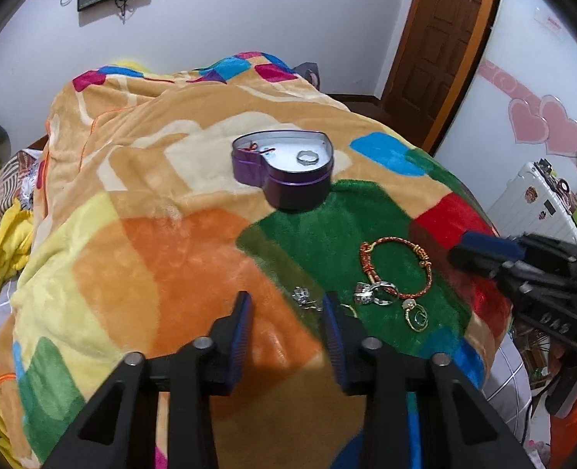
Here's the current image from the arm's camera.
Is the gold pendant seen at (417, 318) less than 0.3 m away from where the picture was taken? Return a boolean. True
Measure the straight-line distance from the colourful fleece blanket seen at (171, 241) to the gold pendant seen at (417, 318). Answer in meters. 0.176
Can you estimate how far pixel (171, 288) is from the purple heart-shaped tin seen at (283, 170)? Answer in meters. 0.115
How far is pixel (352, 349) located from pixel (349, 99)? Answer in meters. 2.211
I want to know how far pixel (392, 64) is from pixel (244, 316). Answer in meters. 2.312
